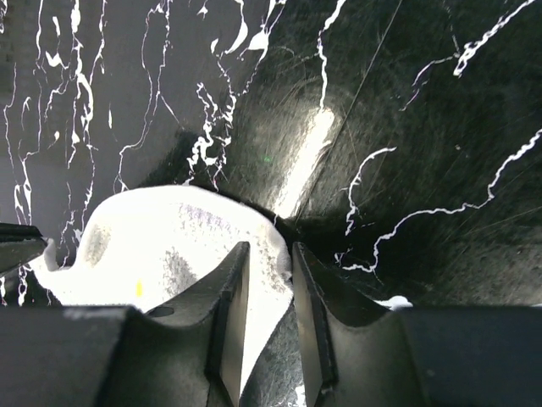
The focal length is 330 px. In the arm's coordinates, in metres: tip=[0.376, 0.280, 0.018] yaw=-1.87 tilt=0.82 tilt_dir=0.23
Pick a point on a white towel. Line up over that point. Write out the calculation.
White towel: pixel (151, 241)
Spot straight below the gripper: (273, 248)
Error right in the picture ≈ -0.071 m
Error up in the picture ≈ -0.004 m
Picture right, in the arm's axes = (cos(yaw), sin(yaw)) = (cos(-1.87), sin(-1.87)) = (-0.295, -0.956)
Picture up, in the arm's axes = (-sin(yaw), cos(yaw)) = (0.956, -0.295)
Move = error right · picture right + error up · picture up = -0.071 · (-0.295, -0.956) + (-0.004) · (0.956, -0.295) = (0.017, 0.069) m
Target = tip + move = (0.376, 0.280) + (0.017, 0.069) = (0.393, 0.349) m
Length of the move = √(0.017² + 0.069²) = 0.071 m
Lined up to begin with (within 0.02 m)? 0.071 ≥ 0.02, so no
